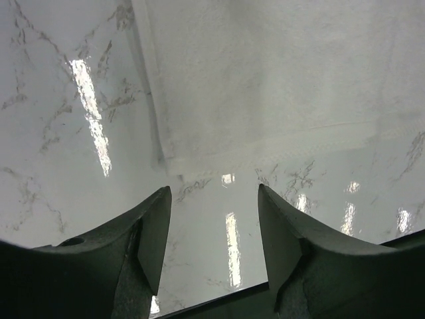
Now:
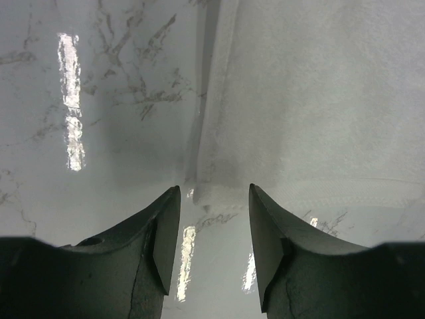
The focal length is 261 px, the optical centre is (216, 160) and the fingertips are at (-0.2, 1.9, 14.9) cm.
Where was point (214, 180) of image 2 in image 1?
[177, 155]
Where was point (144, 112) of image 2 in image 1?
[110, 116]
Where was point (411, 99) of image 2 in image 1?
[328, 52]
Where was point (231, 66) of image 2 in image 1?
[160, 67]
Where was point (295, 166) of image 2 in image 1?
[242, 130]
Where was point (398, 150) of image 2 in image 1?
[336, 97]
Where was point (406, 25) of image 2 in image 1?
out of view
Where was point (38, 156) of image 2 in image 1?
[47, 163]
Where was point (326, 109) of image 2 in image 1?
[252, 79]
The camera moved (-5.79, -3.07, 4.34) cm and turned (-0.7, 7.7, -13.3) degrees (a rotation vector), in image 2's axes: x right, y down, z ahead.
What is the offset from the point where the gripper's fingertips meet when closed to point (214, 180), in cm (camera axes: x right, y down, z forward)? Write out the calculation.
Same point in image 1: (177, 155)
Lens distortion: small
With the camera's turn undone = (177, 155) rotated by (0.7, -7.7, 13.3) degrees = (143, 138)
Parallax in x = 143 - 214 = -71 px
Pixels from centre = 143 - 216 = -73 px
Depth = (focal length * move right - pixels from centre * move ahead) / parallax = (261 * (-5.79) - (-73) * 4.34) / (-71) = (-1511.19 - (-316.82)) / (-71) = -1194.37 / (-71) = 16.8 cm
Right of the camera = (x - centre x) * depth / focal length = (214 - 216) * 16.8 / 261 = -0.1 cm
Down from the camera = (y - centre y) * depth / focal length = (180 - 160) * 16.8 / 261 = 1.3 cm
Offset = (right, down, depth) - fingertips = (-0.1, 1.3, 16.8) - (-0.2, 1.9, 14.9) = (0.1, -0.6, 1.9) cm
Would closing now pinch that exact spot? no
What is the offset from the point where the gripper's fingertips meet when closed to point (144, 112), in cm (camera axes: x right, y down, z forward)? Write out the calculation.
Same point in image 1: (110, 116)
Lens distortion: small
With the camera's turn undone = (110, 116) rotated by (0.7, -7.7, 13.3) degrees = (81, 81)
Parallax in x = 81 - 144 = -63 px
Pixels from centre = 81 - 216 = -135 px
Depth = (focal length * move right - pixels from centre * move ahead) / parallax = (261 * (-5.79) - (-135) * 4.34) / (-63) = (-1511.19 - (-585.9)) / (-63) = -925.29 / (-63) = 14.7 cm
Right of the camera = (x - centre x) * depth / focal length = (144 - 216) * 14.7 / 261 = -4.1 cm
Down from the camera = (y - centre y) * depth / focal length = (112 - 160) * 14.7 / 261 = -2.7 cm
Offset = (right, down, depth) - fingertips = (-4.1, -2.7, 14.7) - (-0.2, 1.9, 14.9) = (-3.9, -4.6, -0.2) cm
Would closing now pinch that exact spot? no
